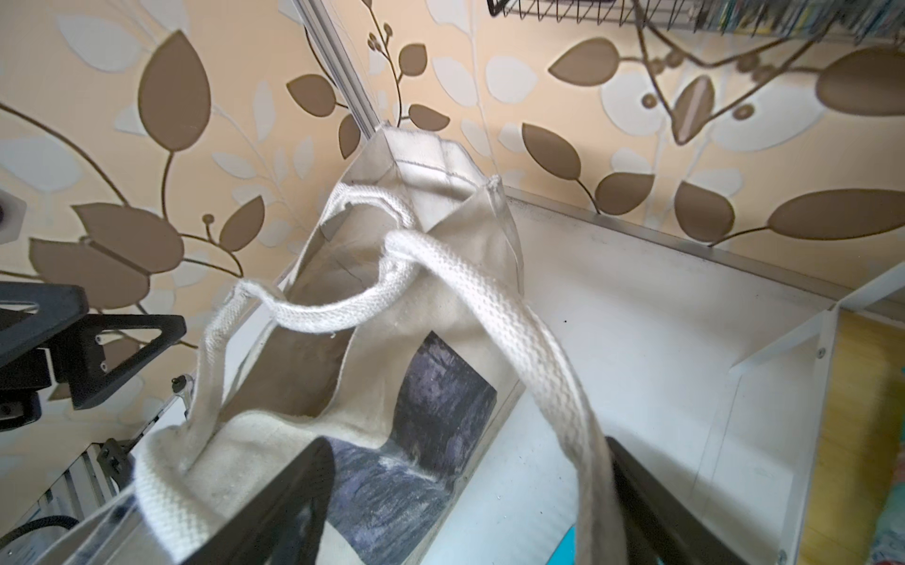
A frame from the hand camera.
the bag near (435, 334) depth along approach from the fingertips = 0.102 metres
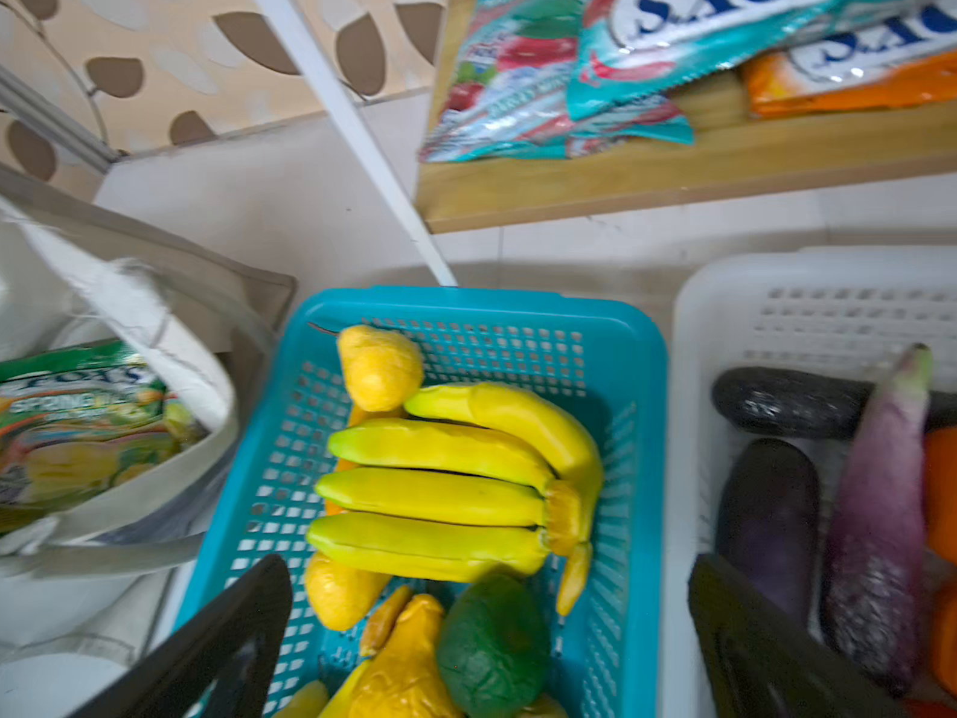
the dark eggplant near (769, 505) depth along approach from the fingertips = 0.103 metres
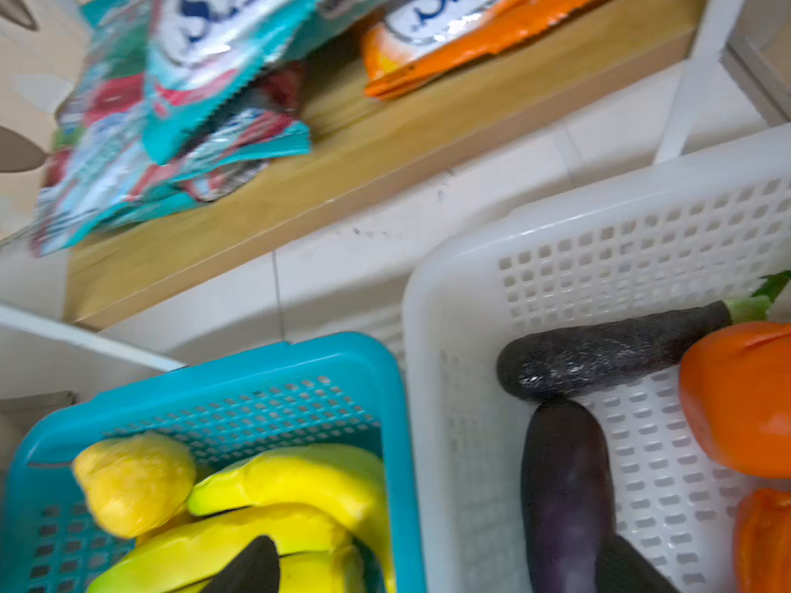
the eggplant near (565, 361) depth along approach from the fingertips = 0.132 metres
